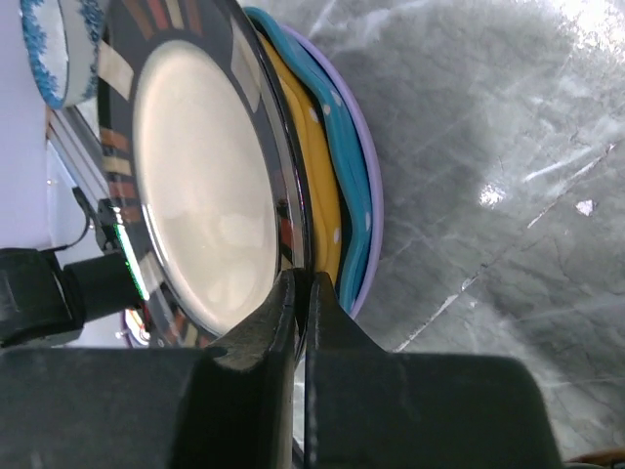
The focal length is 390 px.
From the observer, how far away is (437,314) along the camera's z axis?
189 mm

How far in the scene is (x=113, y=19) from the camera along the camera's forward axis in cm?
20.6

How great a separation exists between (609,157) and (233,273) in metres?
0.18

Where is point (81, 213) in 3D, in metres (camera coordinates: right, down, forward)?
(-0.329, -0.026, 0.524)

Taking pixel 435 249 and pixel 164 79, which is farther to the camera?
pixel 164 79

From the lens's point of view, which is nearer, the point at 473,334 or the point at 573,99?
the point at 573,99

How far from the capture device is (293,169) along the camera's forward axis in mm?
122

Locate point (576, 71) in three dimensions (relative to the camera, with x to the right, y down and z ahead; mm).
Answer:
(90, -56, 132)

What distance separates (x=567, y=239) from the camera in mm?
145

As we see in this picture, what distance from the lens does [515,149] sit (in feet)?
0.49

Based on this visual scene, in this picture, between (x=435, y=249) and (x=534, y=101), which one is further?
(x=435, y=249)

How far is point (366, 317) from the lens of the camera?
0.22 meters

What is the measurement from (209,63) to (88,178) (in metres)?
0.38

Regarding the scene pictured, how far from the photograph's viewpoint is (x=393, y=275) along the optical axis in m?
0.20

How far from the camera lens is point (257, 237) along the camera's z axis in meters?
0.20

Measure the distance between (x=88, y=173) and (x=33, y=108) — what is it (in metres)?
0.14

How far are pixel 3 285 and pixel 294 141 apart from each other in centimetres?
32.6

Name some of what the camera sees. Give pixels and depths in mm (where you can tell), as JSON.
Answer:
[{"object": "orange plate", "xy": [314, 186], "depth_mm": 136}, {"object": "small blue bowl", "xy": [63, 59]}, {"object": "beige plate", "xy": [195, 176], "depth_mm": 224}, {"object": "blue dotted plate", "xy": [342, 166], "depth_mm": 143}]
